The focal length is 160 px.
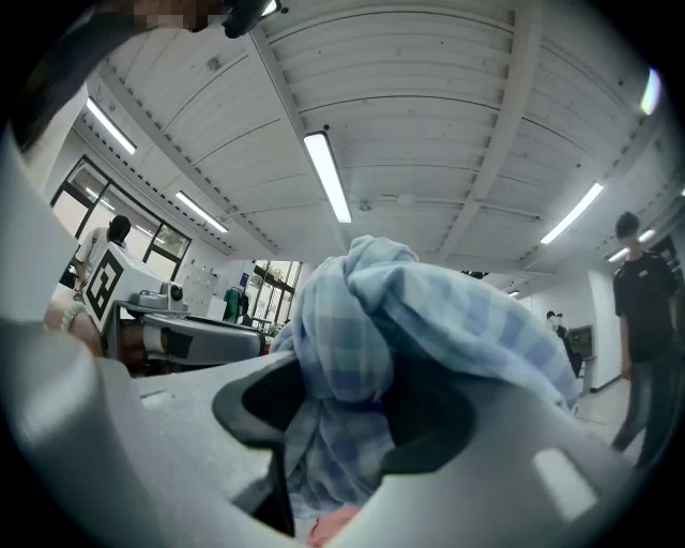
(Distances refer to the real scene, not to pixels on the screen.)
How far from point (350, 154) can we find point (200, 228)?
4.204 m

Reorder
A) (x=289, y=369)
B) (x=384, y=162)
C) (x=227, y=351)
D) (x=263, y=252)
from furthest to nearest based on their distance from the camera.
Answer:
1. (x=263, y=252)
2. (x=384, y=162)
3. (x=227, y=351)
4. (x=289, y=369)

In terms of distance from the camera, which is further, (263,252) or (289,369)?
(263,252)

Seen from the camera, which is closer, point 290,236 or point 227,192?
point 227,192

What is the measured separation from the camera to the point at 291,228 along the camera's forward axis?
10.224 feet

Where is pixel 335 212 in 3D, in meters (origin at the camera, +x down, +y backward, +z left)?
(-0.799, -2.025, 0.093)

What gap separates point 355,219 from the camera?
8.877 feet

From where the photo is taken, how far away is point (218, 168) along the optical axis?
1.814 metres

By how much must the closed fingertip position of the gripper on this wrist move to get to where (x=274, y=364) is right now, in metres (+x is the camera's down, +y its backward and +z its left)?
(-0.010, 0.039, 0.025)

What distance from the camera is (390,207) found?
228.8cm

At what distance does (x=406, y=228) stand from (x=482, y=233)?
4.588 ft

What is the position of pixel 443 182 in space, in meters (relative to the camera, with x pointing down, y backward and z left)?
(-1.152, -1.686, -1.269)

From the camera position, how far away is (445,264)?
3.069 metres

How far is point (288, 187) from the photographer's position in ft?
7.036

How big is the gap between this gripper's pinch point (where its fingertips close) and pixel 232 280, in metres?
5.475

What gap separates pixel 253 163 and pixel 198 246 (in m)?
3.241

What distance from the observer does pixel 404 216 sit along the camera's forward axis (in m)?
2.420

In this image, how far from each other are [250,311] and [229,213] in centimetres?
328.6

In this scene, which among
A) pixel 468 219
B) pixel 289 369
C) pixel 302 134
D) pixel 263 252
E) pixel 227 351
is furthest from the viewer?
pixel 263 252

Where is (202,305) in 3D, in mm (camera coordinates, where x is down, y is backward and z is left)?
(814, -3359, 3590)

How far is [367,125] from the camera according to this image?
1.276 m

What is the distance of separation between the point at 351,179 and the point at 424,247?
2.049 meters

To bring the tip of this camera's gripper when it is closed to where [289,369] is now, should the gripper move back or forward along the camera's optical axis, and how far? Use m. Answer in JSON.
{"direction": "back", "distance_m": 0.035}

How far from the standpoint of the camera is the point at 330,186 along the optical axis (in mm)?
1643

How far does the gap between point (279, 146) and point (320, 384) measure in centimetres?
224.9

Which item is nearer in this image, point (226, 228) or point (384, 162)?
point (384, 162)

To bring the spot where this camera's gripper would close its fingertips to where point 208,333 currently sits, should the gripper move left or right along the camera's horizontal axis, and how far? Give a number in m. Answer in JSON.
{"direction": "left", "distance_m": 0.088}
